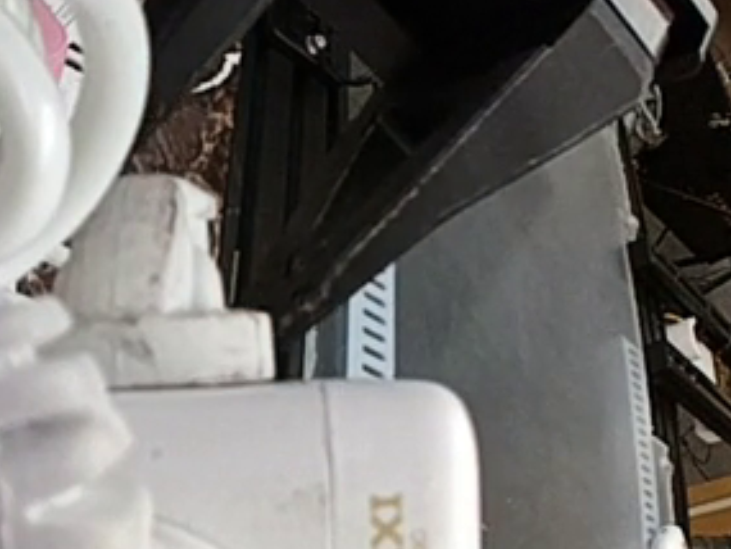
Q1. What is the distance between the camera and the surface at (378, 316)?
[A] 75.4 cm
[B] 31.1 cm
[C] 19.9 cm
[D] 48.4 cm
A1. D

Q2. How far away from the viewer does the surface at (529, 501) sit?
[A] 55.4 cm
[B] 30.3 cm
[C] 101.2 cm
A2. A

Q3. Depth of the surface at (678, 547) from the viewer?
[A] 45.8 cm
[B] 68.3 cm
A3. B

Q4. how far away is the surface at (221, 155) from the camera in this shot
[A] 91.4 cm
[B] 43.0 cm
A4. B

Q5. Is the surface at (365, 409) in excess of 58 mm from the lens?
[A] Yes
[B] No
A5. A

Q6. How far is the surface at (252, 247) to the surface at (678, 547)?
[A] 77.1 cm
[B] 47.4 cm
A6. B

